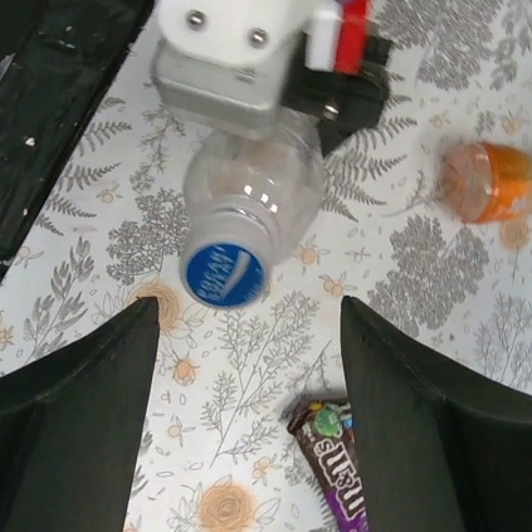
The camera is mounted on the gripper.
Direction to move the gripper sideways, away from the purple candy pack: left.
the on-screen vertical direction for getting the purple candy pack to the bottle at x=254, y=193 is up
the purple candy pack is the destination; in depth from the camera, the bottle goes farther
